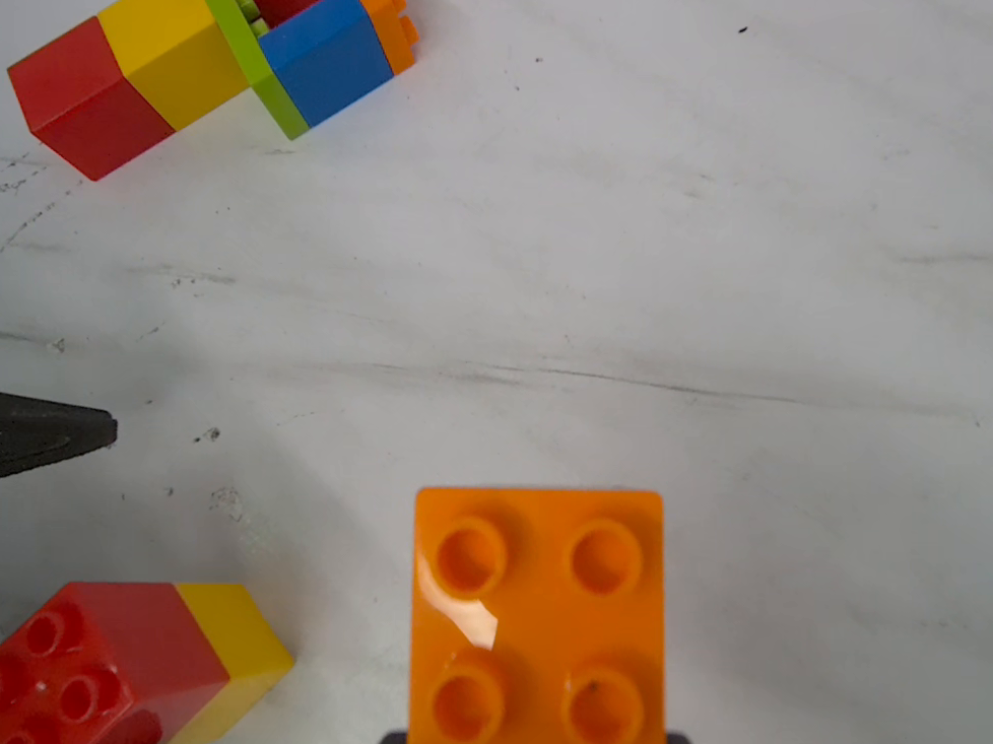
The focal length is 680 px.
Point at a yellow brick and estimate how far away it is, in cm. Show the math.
Location: (164, 37)
Edge pixels: (127, 76), (217, 25)
Size in pixels = √((217 − 127)² + (76 − 25)²) = 103 px
Physical size ≈ 3.6 cm
Depth = focal length × physical size ÷ size in pixels = 680 × 3.6 ÷ 103 = 23.8 cm
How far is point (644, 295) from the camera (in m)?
0.237
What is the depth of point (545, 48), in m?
0.265
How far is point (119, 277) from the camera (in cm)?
26.0
